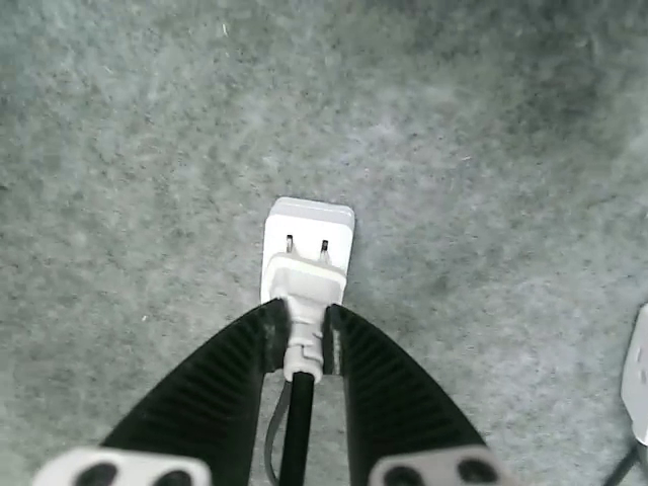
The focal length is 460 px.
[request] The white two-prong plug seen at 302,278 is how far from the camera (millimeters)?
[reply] approx. 149 millimeters
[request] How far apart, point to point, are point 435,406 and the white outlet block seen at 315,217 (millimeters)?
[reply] approx. 81 millimeters
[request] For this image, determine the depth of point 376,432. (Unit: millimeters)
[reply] approx. 86 millimeters
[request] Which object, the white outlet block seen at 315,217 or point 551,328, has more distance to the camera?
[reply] point 551,328
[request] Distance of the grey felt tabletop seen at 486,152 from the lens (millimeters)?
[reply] approx. 152 millimeters
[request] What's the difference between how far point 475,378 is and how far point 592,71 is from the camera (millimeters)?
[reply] approx. 56 millimeters
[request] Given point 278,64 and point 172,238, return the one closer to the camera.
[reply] point 278,64
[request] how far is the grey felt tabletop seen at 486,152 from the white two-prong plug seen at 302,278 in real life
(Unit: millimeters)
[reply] approx. 74 millimeters
